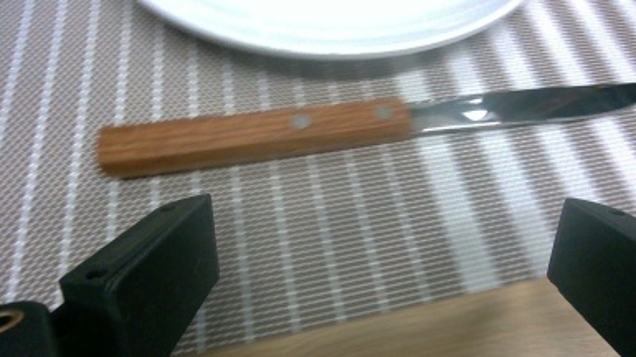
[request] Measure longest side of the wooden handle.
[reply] 9.8 cm
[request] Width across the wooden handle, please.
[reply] 1.5 cm
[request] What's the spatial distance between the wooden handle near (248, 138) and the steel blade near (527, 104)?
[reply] 10.1 cm
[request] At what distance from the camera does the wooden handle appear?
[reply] 11.3 cm
